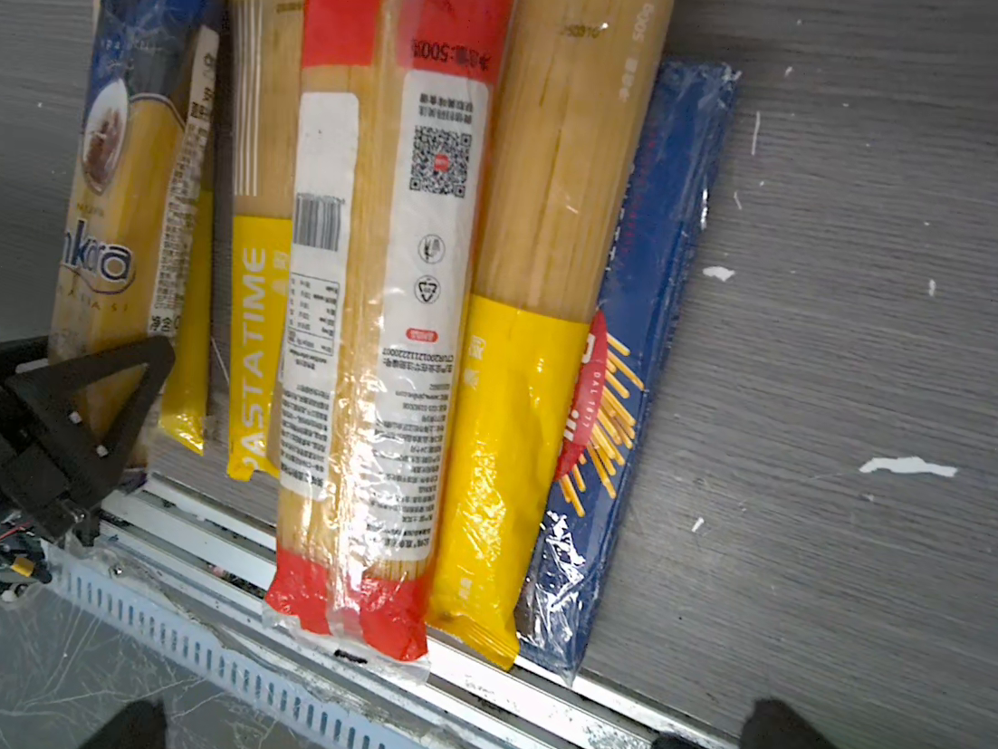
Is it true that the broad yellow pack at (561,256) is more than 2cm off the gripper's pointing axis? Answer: yes
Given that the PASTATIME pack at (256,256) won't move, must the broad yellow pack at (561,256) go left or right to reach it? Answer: left
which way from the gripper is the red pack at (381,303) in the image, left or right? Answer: left
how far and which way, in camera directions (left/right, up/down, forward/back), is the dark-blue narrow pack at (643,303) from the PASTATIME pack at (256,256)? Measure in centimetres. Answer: right by 19.4cm, then down by 3.3cm, then back by 7.1cm
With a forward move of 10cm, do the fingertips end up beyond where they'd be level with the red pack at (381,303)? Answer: no
